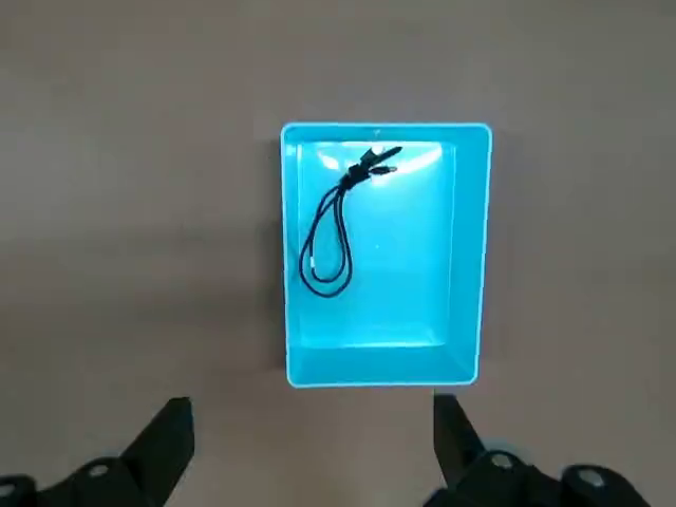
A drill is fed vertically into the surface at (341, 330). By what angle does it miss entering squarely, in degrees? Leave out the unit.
2
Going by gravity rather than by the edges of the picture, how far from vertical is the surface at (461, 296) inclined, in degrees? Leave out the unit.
7
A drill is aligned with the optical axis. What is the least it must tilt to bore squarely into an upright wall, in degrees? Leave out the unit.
80
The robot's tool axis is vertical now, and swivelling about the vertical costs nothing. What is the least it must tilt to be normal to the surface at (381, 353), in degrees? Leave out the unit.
84
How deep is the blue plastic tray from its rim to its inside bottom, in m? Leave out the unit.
0.092
